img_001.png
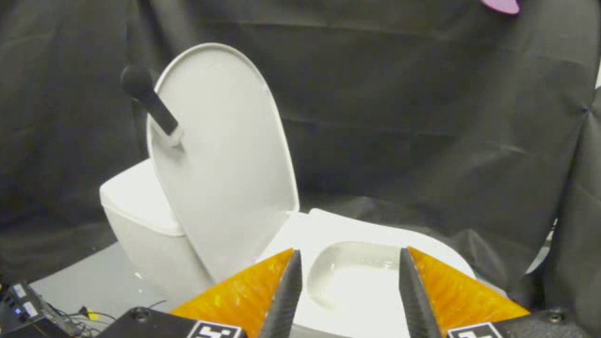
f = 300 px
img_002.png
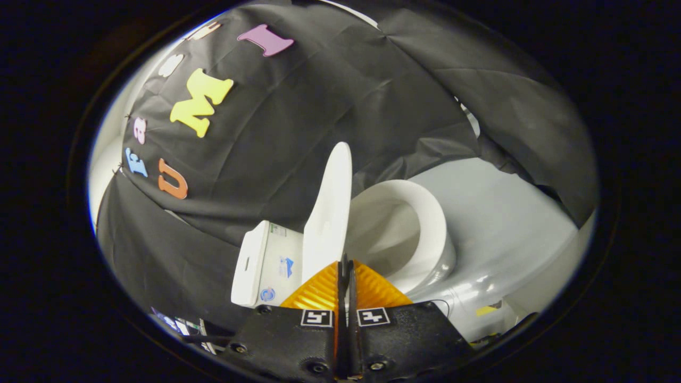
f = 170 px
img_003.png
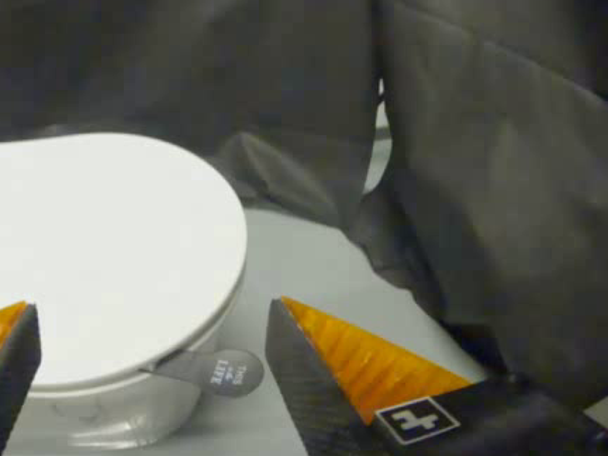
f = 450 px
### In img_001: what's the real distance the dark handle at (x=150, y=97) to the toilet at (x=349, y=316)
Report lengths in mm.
470 millimeters

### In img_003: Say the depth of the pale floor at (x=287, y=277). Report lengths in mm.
882 millimeters

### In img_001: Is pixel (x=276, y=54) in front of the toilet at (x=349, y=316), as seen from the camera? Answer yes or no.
No

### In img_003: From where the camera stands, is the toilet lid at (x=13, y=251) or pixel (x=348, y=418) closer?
Pixel (x=348, y=418)

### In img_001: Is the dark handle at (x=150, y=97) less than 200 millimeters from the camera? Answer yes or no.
No

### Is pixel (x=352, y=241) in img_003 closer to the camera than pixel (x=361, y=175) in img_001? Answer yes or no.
Yes

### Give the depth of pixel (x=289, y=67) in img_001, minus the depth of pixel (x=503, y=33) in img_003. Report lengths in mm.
570 millimeters

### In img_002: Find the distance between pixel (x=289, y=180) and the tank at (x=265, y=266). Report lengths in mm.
721 millimeters

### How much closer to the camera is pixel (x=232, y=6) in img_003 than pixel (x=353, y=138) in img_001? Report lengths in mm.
287 millimeters

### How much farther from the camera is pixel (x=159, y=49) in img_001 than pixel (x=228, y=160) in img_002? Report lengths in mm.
462 millimeters

